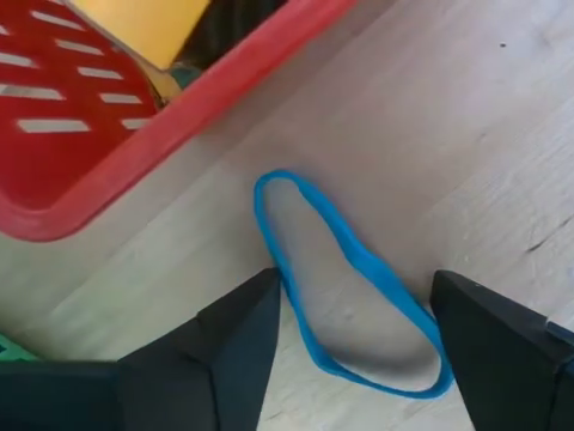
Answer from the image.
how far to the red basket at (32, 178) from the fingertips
The gap is 3 inches.

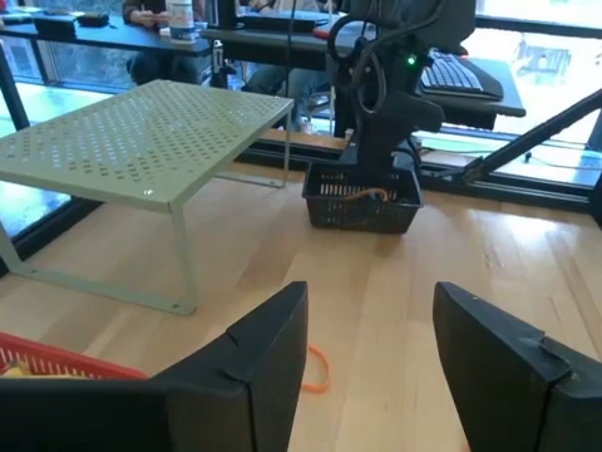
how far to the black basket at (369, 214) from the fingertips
The gap is 17 inches.

